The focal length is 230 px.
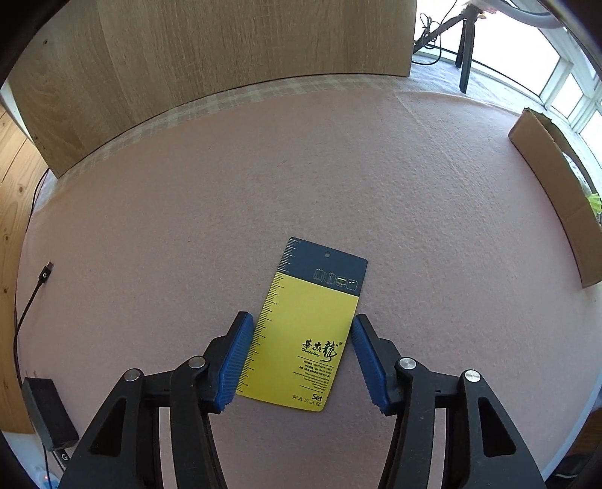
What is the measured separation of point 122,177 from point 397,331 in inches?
10.56

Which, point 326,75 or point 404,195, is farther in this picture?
point 326,75

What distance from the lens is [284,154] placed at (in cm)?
16.9

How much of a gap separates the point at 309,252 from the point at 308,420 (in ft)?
0.325

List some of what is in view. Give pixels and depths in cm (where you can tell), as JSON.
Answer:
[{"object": "plug", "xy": [42, 275]}, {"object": "pink felt tabletop", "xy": [187, 225], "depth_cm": 14.7}, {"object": "box wall", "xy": [557, 188]}, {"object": "black adapter", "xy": [47, 413]}]

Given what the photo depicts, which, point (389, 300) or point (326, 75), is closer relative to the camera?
point (389, 300)

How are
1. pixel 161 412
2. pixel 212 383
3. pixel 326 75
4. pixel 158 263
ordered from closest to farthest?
pixel 212 383
pixel 161 412
pixel 158 263
pixel 326 75

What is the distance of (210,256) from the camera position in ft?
0.456

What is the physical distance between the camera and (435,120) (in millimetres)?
197

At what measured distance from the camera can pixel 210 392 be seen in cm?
6.4

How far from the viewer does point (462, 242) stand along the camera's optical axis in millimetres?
143

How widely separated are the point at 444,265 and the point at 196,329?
16.4 cm

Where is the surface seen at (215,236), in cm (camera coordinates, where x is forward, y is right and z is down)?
(14.4, -5.7, -1.3)

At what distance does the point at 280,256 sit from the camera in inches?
5.47

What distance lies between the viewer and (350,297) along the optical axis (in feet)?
0.425

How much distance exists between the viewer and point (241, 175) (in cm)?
16.2

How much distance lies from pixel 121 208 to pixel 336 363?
20.8 centimetres

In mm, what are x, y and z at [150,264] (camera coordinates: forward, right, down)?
(137, -106, 5)
